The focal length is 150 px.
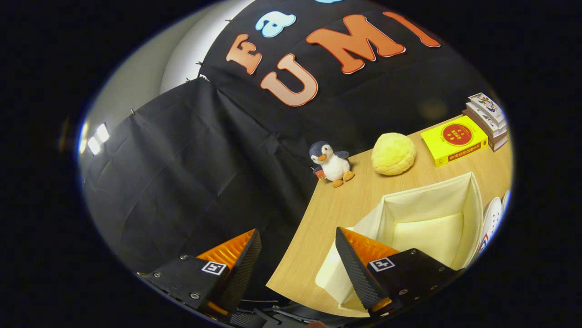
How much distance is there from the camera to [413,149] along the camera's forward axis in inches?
14.35

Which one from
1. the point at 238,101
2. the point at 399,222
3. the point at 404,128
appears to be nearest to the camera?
the point at 399,222

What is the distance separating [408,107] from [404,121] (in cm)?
8.7

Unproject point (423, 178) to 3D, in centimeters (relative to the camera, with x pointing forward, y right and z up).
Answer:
(33.8, 39.6, -3.1)

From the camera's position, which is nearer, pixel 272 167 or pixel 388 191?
pixel 388 191

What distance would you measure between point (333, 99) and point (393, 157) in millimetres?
472

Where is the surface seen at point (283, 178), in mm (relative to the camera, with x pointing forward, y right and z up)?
(1069, -87, -72)

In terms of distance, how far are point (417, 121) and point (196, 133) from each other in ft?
4.04

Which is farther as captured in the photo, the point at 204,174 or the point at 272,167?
the point at 272,167

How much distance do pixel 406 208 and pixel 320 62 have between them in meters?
0.73

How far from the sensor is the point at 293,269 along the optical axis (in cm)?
39.6

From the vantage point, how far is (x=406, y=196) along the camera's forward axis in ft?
0.69

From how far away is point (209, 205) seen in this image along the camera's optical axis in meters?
0.70

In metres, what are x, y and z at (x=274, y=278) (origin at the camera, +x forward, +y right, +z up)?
(0.396, -0.076, -0.444)

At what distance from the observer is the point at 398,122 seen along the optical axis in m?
0.57

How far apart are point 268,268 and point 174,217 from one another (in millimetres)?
681

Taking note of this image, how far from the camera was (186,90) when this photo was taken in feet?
2.43

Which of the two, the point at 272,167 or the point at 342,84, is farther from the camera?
the point at 272,167

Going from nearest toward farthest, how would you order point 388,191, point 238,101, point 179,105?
point 388,191, point 179,105, point 238,101

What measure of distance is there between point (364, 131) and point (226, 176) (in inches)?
32.80

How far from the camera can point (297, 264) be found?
1.350 feet

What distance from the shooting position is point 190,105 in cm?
75.7

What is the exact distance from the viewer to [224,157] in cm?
83.3
